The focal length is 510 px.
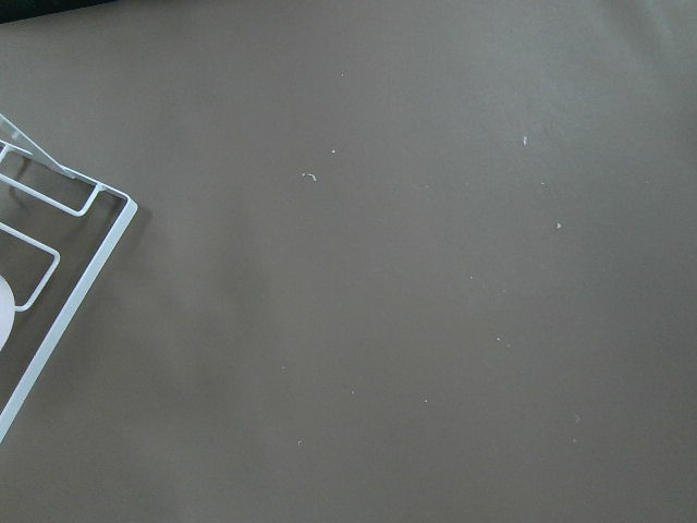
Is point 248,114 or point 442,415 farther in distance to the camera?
point 248,114

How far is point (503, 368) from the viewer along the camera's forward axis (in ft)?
1.115

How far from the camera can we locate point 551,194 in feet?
1.232

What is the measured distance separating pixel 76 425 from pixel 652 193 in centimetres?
43.5

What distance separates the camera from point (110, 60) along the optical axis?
1.315ft

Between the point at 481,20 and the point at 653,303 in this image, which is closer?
the point at 653,303

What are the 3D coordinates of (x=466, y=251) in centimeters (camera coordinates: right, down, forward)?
(8.4, -1.0, 36.2)

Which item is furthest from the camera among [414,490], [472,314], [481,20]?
[481,20]

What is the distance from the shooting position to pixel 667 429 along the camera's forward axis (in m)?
0.331

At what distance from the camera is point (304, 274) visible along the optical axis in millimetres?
356

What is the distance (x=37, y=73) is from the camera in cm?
39.6

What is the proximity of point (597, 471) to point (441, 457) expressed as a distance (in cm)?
10.0

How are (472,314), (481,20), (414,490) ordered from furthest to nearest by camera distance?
(481,20), (472,314), (414,490)

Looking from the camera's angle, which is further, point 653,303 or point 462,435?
point 653,303

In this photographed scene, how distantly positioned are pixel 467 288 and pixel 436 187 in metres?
0.078

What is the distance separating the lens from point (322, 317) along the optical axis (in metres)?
0.348

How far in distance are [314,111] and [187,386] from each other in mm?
221

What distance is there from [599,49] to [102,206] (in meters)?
0.407

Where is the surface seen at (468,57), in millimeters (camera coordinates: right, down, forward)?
(96, -167, 407)

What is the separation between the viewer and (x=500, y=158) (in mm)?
383

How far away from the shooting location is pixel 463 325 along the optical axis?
0.348 metres

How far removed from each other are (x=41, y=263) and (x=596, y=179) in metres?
0.405

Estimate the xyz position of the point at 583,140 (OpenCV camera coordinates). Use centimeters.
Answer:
(18.0, -9.6, 38.9)
